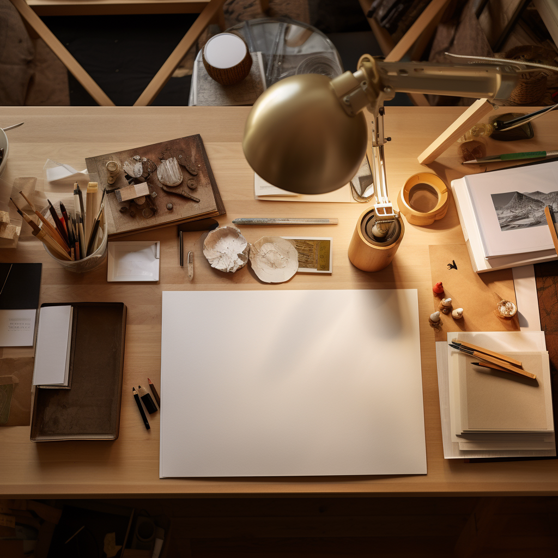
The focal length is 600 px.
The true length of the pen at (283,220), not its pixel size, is 18.6 centimetres.
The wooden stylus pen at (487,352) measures 0.8 centimetres across.
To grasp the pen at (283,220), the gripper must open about 1.2 centimetres.
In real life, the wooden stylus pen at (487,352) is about 11.9 centimetres long.
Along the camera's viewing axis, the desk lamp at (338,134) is 71.6 centimetres out.
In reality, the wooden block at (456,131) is 2.5 centimetres wide.
